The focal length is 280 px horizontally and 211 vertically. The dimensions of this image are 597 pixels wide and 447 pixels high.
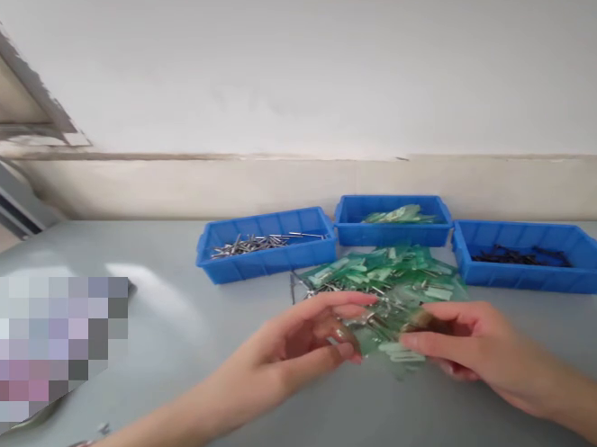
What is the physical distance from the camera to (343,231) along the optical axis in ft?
1.157

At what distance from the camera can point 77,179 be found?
498 mm

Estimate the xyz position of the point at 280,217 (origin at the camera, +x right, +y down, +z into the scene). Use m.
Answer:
(-0.020, -0.011, 0.387)

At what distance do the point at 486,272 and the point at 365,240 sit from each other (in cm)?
14.8

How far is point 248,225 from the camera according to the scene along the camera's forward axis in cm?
38.6

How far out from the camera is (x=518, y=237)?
296mm

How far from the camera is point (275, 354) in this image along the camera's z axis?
0.186 meters

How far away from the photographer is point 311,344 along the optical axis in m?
0.225

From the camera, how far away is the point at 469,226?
0.308 metres

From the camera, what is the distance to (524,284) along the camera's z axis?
0.251 metres

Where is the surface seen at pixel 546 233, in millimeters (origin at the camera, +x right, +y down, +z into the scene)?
(301, 19, 283)

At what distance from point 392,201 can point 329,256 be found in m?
0.147

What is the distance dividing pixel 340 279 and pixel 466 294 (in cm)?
13.4

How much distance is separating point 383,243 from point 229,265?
0.182 metres

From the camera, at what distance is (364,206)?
0.409m

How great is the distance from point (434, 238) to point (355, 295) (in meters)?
0.179

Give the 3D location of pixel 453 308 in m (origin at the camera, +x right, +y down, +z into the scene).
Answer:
(0.113, 0.082, 0.190)
